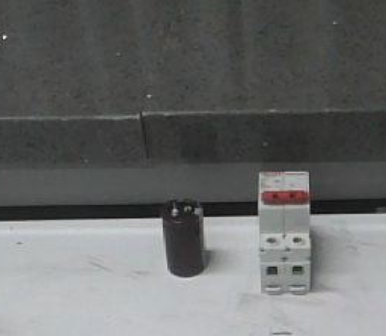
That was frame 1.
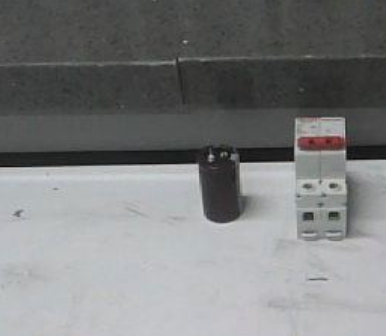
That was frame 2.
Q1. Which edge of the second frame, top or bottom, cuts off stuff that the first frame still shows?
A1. top

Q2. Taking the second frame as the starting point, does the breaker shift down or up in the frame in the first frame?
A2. down

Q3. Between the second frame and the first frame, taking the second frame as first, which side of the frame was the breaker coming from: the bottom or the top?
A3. the top

